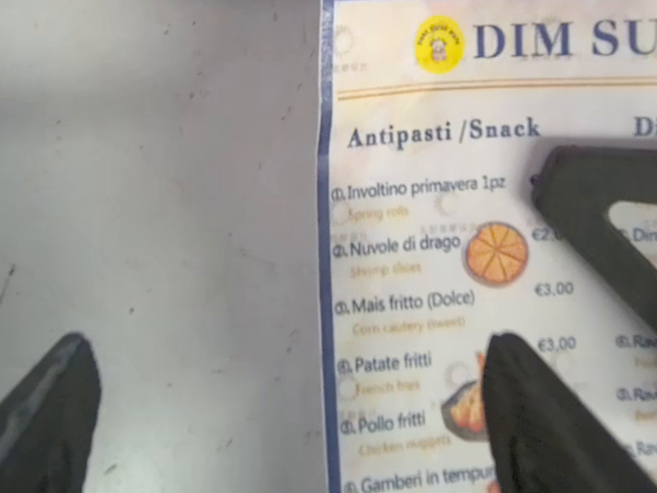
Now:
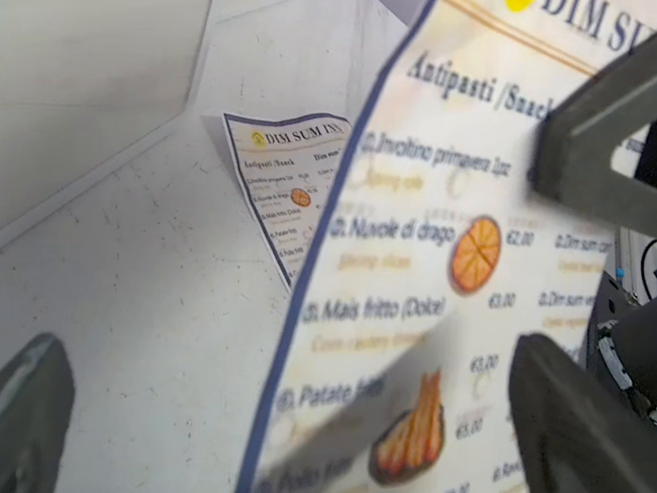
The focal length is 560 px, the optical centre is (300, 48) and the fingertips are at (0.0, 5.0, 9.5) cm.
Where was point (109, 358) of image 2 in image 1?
[246, 199]
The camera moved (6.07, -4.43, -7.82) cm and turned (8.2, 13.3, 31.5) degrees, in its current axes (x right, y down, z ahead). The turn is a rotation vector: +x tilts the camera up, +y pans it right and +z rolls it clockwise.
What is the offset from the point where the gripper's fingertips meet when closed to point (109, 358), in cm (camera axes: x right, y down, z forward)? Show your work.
Match in image 1: (246, 199)
Lens distortion: small
Corrected for the turn = (246, 199) rotated by (-8.2, -13.3, -31.5) degrees = (229, 335)
Disparity in x = 229 - 109 = 120 px
Pixels from centre = 229 - 300 = -71 px
Depth = (focal length * move right - pixels from centre * move ahead) / disparity = (560 * 6.07 - (-71) * (-7.82)) / 120 = (3399.2 - 555.22) / 120 = 2843.98 / 120 = 23.7 cm
Right of the camera ~ -8.1 cm
Down from the camera ~ 12.3 cm
Offset = (right, down, depth) - fingertips = (-8.1, 12.3, 23.7) - (0.0, 5.0, 9.5) = (-8.1, 7.3, 14.2) cm
Between the fingers? no
